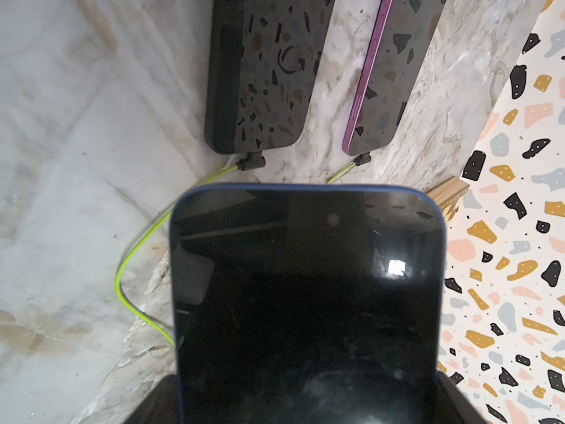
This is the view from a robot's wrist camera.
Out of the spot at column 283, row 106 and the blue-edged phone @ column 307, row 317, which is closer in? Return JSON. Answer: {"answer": "blue-edged phone @ column 307, row 317"}
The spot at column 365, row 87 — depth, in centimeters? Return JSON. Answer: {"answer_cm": 24.1}
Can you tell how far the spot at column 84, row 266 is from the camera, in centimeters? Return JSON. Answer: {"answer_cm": 18.4}
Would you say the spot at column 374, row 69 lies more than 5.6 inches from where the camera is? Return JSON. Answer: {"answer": true}
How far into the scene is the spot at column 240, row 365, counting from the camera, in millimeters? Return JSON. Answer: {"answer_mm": 78}
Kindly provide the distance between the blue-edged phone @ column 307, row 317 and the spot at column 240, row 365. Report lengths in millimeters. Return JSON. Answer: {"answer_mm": 20}
